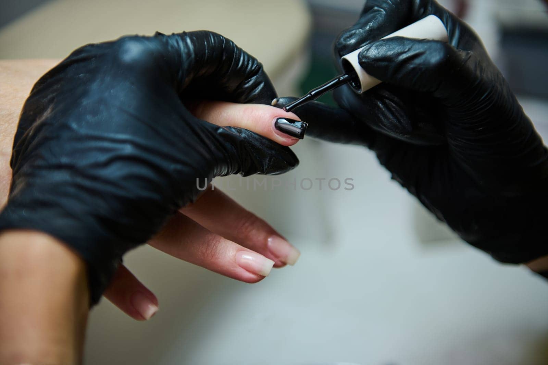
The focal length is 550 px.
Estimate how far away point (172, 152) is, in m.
0.174
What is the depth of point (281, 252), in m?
0.231
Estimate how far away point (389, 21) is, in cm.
21.9
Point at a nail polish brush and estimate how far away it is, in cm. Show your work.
Location: (356, 69)
Endpoints: (284, 110), (441, 22)
Apparent span = √((441 − 284)² + (110 − 22)²) = 180 px
Real span ≈ 7.0 cm
Distance from the camera = focal length × real span / apparent span = 550 × 7.0 / 180 = 21.4 cm
